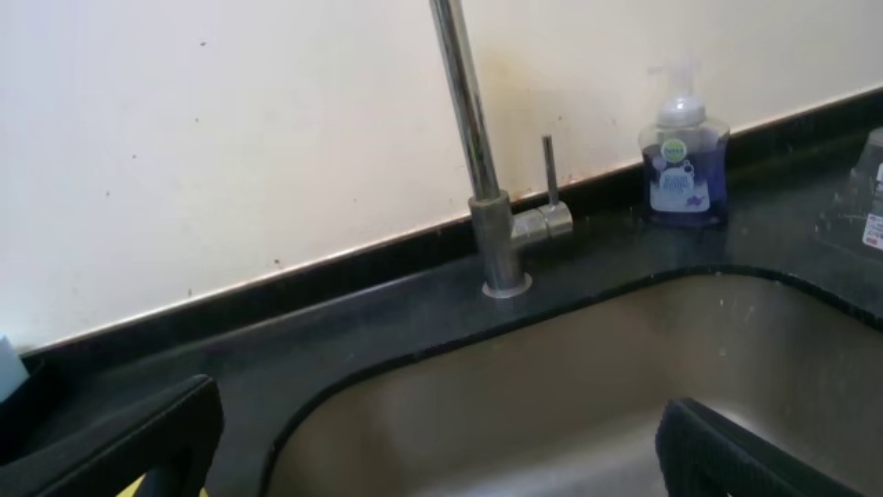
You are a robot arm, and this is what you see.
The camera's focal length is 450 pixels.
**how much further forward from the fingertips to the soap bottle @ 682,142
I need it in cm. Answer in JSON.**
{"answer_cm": 36.7}

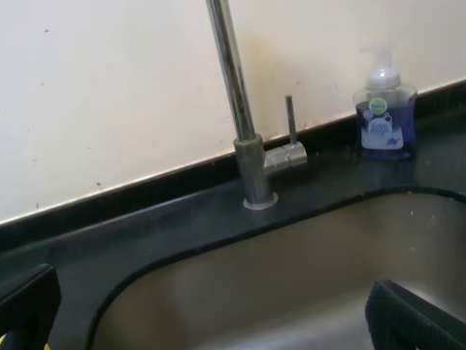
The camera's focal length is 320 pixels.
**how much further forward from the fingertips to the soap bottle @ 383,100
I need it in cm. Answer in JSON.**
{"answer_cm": 36.7}

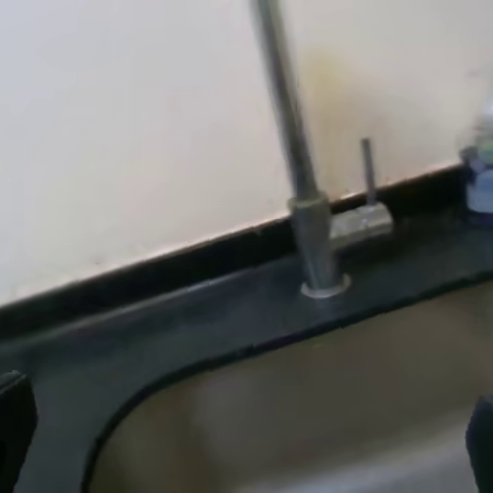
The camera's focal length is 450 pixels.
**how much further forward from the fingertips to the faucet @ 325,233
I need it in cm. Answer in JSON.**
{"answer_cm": 28.5}

